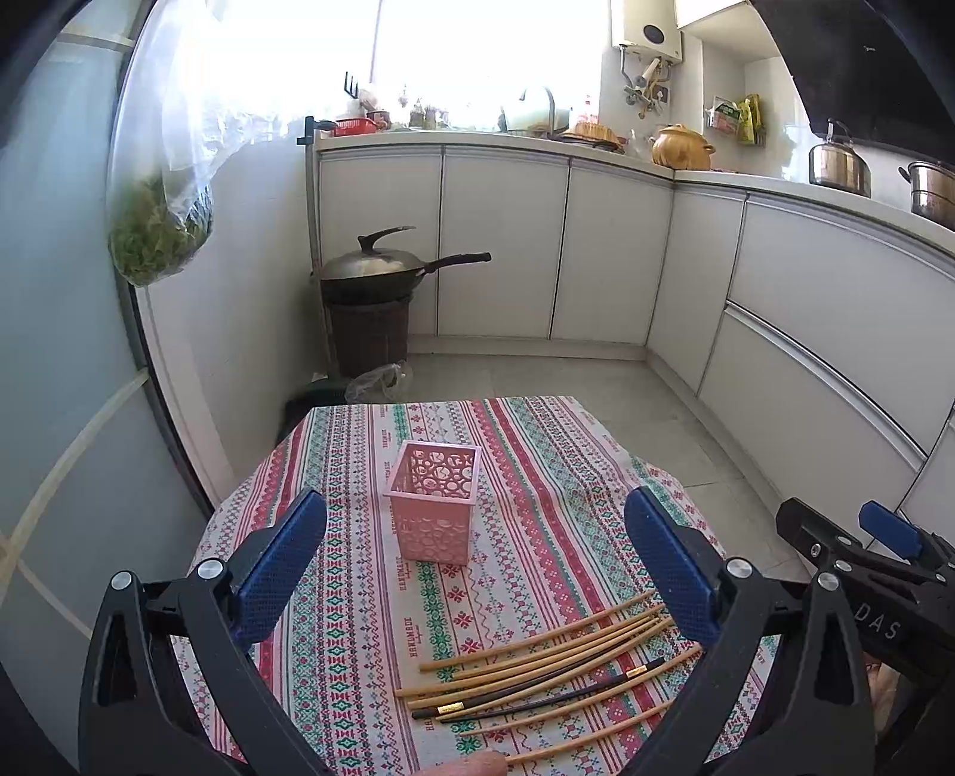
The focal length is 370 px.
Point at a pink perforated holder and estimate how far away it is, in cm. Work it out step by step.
Location: (435, 502)
Edges: (387, 496), (472, 507)
Apparent span = sqrt((472 - 387)**2 + (507 - 496)**2) = 86 px
Physical span ~ 7.2 cm
Distance from the camera = focal length * physical span / apparent span = 370 * 7.2 / 86 = 31.0 cm
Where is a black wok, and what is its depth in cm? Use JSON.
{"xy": [382, 269], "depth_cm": 86.8}
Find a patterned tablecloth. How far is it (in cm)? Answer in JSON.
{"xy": [370, 655], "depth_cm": 24.6}
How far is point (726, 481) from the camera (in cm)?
81.7
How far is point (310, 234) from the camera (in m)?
0.74
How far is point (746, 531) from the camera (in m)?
0.66
